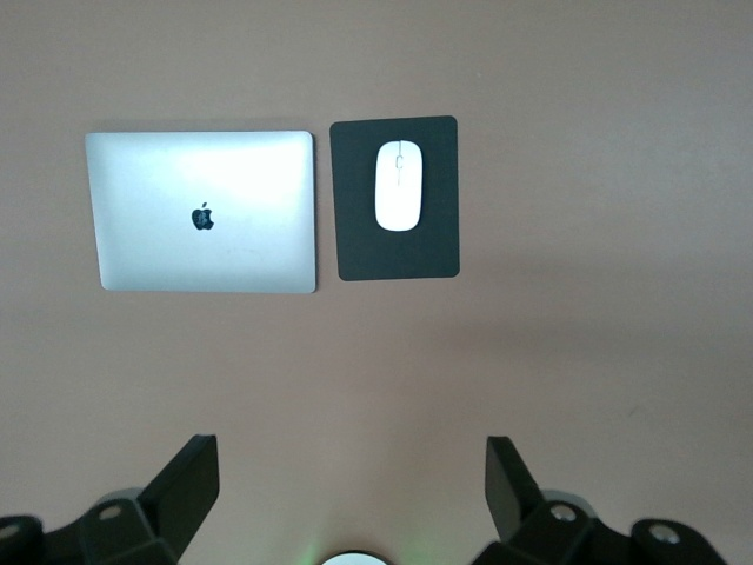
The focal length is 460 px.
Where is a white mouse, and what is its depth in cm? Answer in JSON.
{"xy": [398, 181], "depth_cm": 58.3}
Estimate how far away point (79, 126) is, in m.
0.600
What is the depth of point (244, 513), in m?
0.702
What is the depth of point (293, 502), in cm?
69.4
